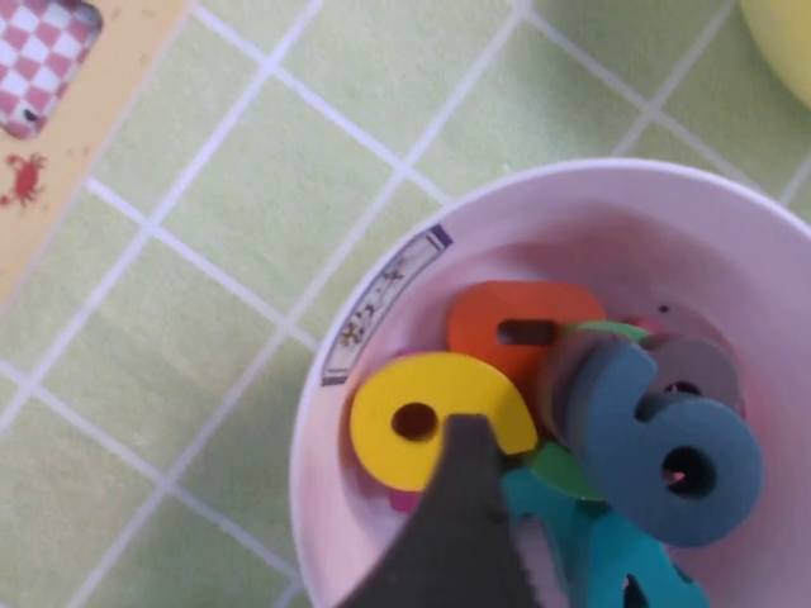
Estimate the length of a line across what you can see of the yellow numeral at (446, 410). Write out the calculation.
Physical size: about 3.7 cm
Opposite edges: (354, 445), (514, 386)
Apparent size = sqrt((514 - 354)^2 + (445 - 386)^2) = 171 px
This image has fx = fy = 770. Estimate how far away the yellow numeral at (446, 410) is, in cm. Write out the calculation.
Distance from the camera = focal length * physical size / apparent size = 770 * 3.7 / 171 = 16.7 cm
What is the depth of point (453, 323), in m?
0.173
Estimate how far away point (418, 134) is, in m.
0.195
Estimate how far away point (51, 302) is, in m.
0.191
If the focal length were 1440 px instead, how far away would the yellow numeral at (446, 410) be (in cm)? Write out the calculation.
Distance from the camera = focal length * physical size / apparent size = 1440 * 3.7 / 171 = 31.2 cm
